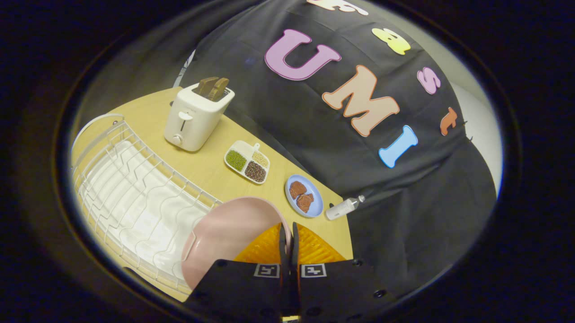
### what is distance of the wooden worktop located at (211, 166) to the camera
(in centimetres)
41.4 cm.

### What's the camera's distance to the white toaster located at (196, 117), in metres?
0.292 m.

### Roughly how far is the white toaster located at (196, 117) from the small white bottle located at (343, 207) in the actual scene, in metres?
0.633 m.

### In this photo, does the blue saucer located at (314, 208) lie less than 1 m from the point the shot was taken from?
Yes.

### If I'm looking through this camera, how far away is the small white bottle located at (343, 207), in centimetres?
56.8 cm.

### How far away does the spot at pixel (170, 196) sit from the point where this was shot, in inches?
9.4 in.

